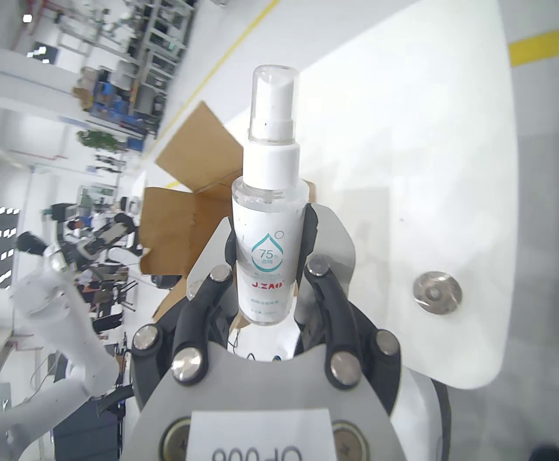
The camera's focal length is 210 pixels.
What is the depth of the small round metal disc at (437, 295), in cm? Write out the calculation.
Physical span ≈ 5.6 cm
Endpoints: (437, 271), (437, 314)
Span in pixels = 314 - 271 = 43 px
Distance = focal length · physical span / span in pixels = 210 · 5.6 / 43 = 27.3 cm
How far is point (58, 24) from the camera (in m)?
4.057
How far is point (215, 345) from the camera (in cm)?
6.5
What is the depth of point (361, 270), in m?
0.355
